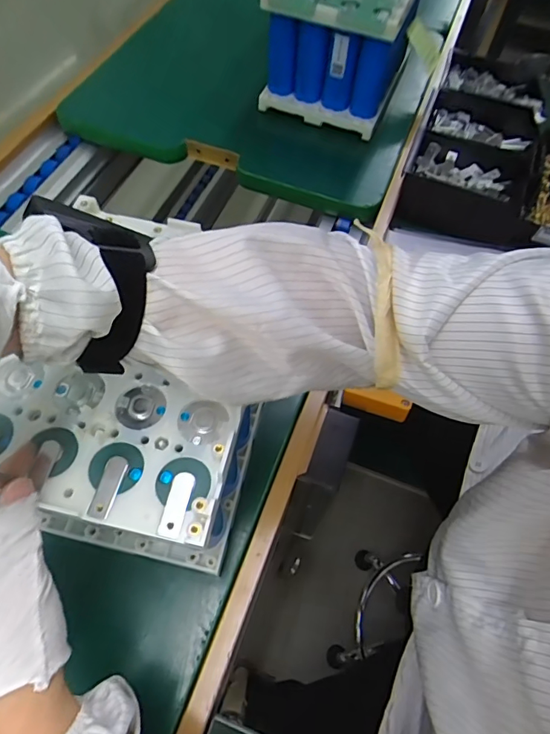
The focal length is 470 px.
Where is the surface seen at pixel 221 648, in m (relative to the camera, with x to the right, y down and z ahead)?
(-0.042, 0.223, 0.377)

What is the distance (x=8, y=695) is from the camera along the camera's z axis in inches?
9.21

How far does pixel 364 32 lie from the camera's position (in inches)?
22.19

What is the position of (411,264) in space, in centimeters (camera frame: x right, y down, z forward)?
(8.8, -6.6, 30.3)

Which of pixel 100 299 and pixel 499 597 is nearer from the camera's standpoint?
pixel 100 299

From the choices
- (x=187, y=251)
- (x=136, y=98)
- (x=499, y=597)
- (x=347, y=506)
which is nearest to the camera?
(x=187, y=251)

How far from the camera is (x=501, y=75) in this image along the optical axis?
74.4 cm

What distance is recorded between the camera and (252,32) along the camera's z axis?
659mm

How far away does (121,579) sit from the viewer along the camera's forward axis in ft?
1.322

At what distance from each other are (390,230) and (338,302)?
38.7 centimetres

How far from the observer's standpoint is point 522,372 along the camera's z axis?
0.262 m

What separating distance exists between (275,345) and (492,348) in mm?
125

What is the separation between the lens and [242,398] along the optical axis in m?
0.270

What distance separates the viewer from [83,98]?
1037 mm

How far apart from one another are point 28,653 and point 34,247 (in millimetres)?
200

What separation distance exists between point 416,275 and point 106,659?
368 mm

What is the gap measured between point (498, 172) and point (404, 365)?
1.594 ft

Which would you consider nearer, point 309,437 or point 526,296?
point 526,296

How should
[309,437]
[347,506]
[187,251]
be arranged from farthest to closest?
[347,506] > [309,437] > [187,251]

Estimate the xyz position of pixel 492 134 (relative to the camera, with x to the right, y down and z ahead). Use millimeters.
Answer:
(318, -340, 689)

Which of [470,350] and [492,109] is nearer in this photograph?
[470,350]

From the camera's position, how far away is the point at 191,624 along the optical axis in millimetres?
383

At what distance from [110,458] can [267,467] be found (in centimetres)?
18.4
